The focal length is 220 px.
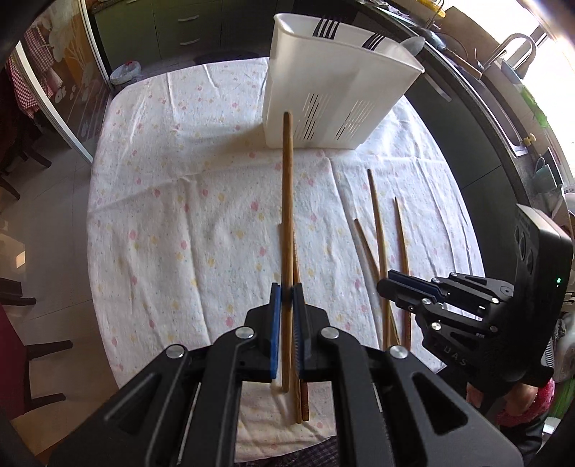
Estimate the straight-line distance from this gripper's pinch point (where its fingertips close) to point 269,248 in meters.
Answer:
0.103

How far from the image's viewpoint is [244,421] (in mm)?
173

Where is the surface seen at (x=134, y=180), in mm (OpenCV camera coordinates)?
(-185, -68, 219)

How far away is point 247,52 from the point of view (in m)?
1.310

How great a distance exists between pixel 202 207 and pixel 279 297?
160 mm

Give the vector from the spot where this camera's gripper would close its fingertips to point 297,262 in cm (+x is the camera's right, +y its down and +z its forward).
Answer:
(1.2, -0.8, 9.7)

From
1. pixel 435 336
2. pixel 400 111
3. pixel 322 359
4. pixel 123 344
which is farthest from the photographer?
pixel 400 111

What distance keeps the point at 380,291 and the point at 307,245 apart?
9.3 cm

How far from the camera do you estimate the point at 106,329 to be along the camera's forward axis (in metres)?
0.169

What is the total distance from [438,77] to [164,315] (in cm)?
85.4

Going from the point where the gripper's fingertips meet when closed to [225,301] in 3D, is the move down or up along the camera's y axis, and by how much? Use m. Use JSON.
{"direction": "down", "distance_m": 0.030}

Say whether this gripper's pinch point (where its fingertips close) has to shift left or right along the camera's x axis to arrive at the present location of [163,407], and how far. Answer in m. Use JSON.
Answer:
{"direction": "left", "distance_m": 0.034}

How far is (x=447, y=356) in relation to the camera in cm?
9.3

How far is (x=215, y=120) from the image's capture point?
260 mm

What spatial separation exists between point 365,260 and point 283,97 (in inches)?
7.74

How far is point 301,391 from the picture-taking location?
7.61 inches

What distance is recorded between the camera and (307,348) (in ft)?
0.237

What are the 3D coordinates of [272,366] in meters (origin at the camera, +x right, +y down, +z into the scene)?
(-0.004, 0.045, 0.067)

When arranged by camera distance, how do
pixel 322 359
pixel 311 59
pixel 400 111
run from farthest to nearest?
1. pixel 400 111
2. pixel 311 59
3. pixel 322 359

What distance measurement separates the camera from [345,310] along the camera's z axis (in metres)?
0.227

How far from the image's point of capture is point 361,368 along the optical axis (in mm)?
58

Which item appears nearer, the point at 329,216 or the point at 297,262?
the point at 297,262

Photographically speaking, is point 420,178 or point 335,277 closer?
point 335,277

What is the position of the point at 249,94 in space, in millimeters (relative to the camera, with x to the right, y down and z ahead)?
(-54, -215, 284)

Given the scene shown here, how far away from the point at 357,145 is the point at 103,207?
343 millimetres

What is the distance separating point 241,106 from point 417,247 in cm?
31.7
